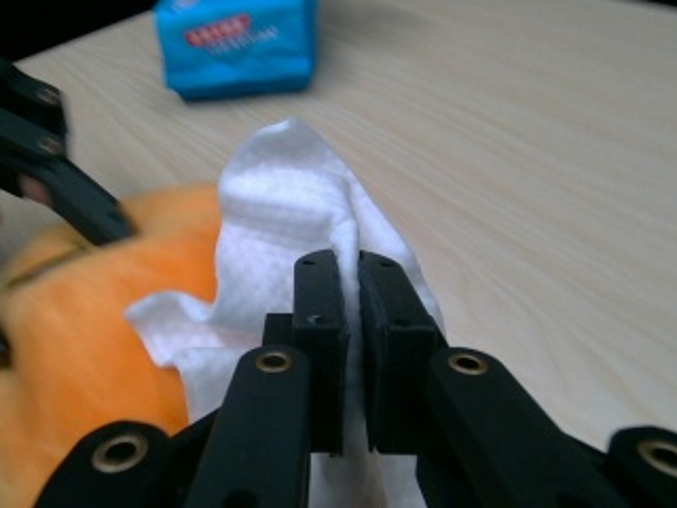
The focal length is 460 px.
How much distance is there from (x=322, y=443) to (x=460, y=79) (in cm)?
33.3

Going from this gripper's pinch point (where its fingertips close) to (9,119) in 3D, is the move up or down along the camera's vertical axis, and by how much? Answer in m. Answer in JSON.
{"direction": "up", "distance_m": 0.052}

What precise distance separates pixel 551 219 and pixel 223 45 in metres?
0.244

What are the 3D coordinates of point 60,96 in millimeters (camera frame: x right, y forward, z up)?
(-101, 158, 57)

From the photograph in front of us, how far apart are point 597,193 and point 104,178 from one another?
298mm

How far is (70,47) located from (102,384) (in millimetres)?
475

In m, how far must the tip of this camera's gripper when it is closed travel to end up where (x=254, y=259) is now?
0.023

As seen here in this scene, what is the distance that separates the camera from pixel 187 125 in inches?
13.04

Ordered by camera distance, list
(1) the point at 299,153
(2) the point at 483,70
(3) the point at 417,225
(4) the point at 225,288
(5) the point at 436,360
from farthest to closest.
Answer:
(2) the point at 483,70 → (3) the point at 417,225 → (1) the point at 299,153 → (4) the point at 225,288 → (5) the point at 436,360

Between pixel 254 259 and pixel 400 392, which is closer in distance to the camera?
pixel 400 392

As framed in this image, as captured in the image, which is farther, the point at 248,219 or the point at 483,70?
the point at 483,70

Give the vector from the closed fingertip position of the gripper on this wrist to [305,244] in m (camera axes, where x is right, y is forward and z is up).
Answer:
(-0.008, 0.014, 0.009)

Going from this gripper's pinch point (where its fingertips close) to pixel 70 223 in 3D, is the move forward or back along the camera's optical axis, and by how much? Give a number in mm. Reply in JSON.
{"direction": "forward", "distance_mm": 37}

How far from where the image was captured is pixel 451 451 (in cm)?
6.5

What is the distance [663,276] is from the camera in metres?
0.223

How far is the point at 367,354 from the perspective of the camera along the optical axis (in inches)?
3.43

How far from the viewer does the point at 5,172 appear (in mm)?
171

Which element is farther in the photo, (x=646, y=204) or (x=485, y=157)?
(x=485, y=157)

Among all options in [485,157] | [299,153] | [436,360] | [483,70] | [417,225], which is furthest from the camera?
[483,70]

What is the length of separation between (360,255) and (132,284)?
0.057 metres

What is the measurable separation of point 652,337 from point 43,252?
0.782 ft

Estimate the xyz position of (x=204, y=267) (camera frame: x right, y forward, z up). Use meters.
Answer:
(-0.036, 0.121, -0.004)

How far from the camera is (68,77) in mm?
399

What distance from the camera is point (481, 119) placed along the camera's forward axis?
315 mm

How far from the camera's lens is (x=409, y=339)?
74 mm

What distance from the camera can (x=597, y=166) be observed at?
277mm

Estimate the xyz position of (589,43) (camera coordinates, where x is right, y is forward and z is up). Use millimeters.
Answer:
(195, 377, 165)
